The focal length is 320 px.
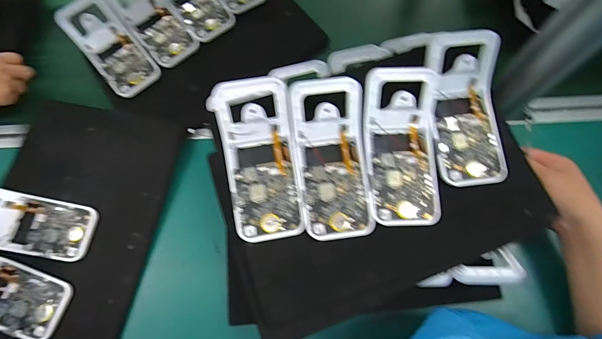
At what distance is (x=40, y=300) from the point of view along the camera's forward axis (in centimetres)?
41.5

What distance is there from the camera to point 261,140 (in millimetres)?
377

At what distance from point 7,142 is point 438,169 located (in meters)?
0.665

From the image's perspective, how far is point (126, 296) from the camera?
42.8 cm

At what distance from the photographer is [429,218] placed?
0.356 m

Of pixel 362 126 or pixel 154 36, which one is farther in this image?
pixel 154 36

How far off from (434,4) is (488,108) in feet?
1.405

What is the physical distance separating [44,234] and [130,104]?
0.718 feet

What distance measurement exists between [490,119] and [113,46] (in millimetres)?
584

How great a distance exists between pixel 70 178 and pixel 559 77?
651 millimetres

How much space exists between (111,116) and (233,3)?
0.275 metres

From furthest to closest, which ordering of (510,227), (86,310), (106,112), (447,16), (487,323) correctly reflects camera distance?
1. (447,16)
2. (106,112)
3. (86,310)
4. (510,227)
5. (487,323)

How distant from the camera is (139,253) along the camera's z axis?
0.440 metres

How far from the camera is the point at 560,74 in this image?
36.2 centimetres

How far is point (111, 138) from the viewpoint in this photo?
481 millimetres

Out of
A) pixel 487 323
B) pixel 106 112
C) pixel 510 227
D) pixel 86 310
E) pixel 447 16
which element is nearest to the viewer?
pixel 487 323

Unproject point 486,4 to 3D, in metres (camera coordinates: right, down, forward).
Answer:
(0.335, -0.298, 0.583)

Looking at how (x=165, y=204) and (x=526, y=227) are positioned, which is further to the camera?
(x=165, y=204)

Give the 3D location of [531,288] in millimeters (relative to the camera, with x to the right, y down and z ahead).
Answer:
(298, 153, 417)

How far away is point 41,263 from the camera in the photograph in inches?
16.96

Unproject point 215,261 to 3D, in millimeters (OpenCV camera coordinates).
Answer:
(-116, 125, 440)

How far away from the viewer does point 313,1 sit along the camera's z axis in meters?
0.720

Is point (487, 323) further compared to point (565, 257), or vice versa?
point (565, 257)
